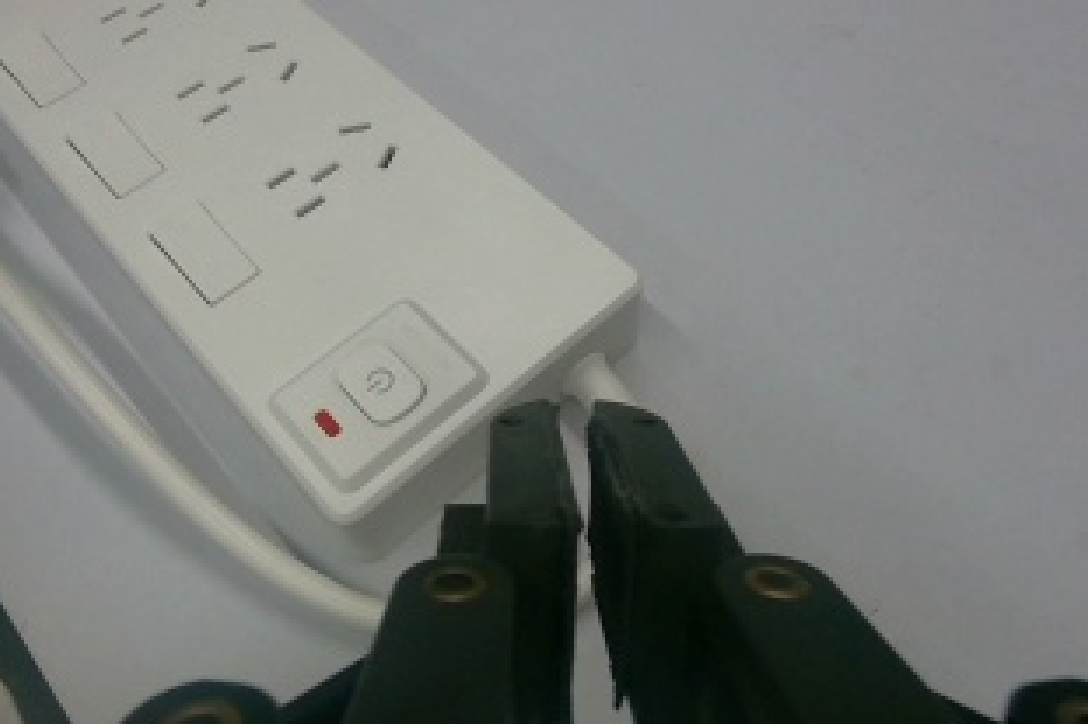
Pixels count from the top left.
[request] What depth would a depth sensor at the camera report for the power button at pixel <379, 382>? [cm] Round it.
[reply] 16 centimeters
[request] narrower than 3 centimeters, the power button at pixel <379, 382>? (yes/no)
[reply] yes
